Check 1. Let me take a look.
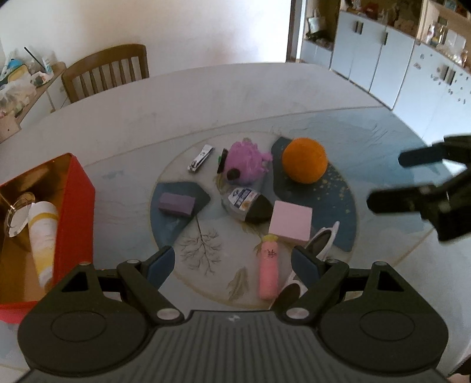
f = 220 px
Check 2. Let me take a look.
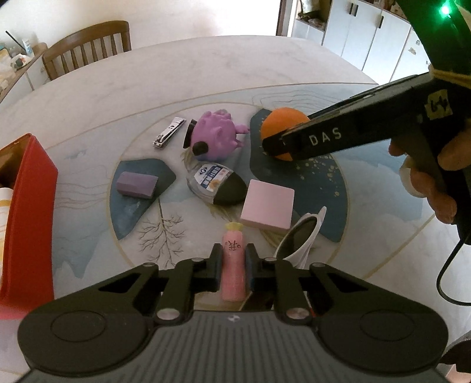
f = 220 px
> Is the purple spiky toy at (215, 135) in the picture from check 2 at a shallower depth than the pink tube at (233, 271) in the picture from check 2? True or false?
false
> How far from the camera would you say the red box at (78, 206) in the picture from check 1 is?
Estimated at 0.196 metres.
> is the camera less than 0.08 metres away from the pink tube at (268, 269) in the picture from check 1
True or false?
false
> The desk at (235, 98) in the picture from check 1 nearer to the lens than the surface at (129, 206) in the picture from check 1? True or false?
false
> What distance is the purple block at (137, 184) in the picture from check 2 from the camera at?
It's about 0.189 metres away.
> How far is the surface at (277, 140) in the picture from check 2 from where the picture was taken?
It's 0.183 metres away.
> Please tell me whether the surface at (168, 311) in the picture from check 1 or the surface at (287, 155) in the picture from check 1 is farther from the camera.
It would be the surface at (287, 155) in the picture from check 1.
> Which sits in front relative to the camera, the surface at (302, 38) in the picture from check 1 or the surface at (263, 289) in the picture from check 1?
It looks like the surface at (263, 289) in the picture from check 1 is nearer.
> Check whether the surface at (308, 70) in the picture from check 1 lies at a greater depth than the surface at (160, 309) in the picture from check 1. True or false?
true
